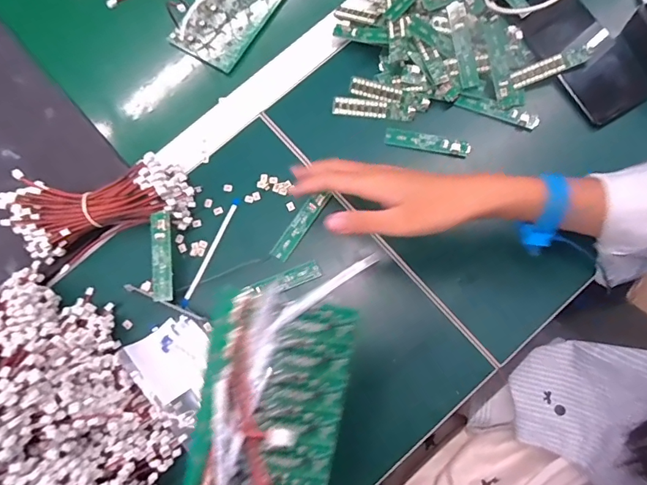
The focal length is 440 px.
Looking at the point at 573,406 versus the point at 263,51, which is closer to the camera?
the point at 573,406

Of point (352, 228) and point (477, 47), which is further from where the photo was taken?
point (477, 47)

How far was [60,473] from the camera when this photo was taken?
333 millimetres

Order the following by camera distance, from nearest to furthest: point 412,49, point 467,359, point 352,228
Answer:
point 352,228 < point 467,359 < point 412,49

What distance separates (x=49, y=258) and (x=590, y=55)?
22.29 inches

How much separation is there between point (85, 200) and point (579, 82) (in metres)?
0.492

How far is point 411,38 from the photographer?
1.427 ft

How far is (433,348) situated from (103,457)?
11.40 inches

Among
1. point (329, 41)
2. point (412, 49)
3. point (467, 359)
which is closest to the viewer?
point (467, 359)

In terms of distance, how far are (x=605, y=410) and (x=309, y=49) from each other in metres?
0.465

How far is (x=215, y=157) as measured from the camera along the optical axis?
1.556ft

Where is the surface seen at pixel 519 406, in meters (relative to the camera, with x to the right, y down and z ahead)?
(0.208, 0.173, 0.450)

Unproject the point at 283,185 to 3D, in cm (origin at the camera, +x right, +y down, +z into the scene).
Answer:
(-3.9, -5.8, 45.5)

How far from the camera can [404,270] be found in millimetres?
419

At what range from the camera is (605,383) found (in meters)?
0.377

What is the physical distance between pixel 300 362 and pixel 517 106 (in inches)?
13.10

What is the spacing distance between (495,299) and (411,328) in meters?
0.083

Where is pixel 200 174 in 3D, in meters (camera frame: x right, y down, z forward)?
(-0.125, -0.070, 0.470)

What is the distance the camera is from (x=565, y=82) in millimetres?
424

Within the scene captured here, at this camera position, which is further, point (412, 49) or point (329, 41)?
point (329, 41)

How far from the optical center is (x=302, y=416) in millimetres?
283

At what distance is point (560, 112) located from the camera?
1.392 feet

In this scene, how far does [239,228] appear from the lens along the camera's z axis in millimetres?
458
